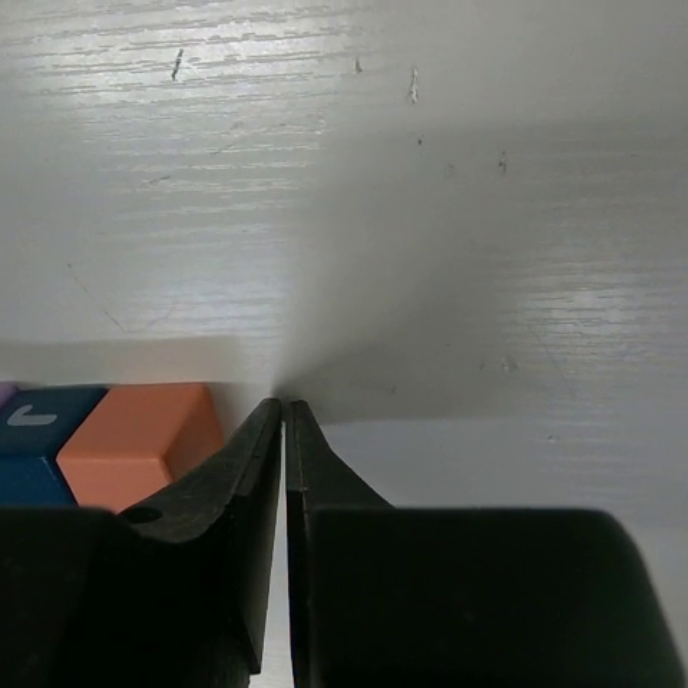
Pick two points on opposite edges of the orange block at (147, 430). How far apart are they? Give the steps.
Actual size ≈ 4.1 cm
Edge pixels: (68, 480), (211, 391)
Apparent size = √((211 - 68)² + (480 - 391)²) = 168 px
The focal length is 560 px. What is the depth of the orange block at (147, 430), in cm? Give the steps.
Distance = focal length × actual size / apparent size = 560 × 4.1 / 168 = 13.7 cm
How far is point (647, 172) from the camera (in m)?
0.105
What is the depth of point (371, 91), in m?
0.107
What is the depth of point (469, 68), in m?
0.102
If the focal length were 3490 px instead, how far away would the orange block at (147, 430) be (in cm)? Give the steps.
Distance = focal length × actual size / apparent size = 3490 × 4.1 / 168 = 85.2 cm
